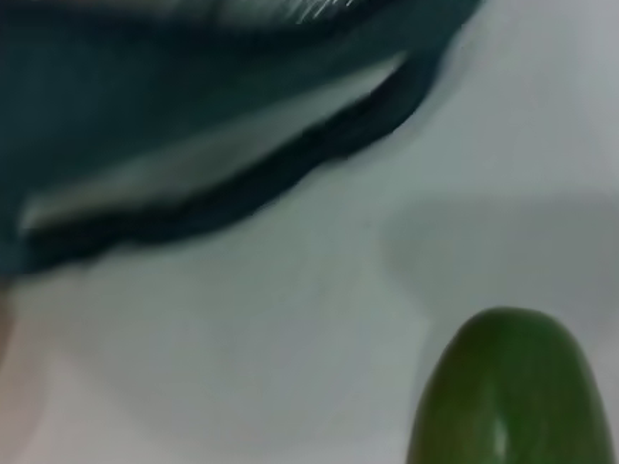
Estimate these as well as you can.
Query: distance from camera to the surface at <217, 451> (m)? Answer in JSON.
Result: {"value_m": 0.285}
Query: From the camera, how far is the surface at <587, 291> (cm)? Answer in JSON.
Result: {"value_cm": 31.2}
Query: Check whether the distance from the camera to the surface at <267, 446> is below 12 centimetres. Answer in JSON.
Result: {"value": false}
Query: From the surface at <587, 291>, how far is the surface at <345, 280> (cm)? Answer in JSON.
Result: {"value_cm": 8.7}
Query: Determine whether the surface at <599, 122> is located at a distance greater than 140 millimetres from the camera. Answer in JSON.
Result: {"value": true}
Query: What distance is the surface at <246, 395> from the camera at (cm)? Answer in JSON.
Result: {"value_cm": 29.2}
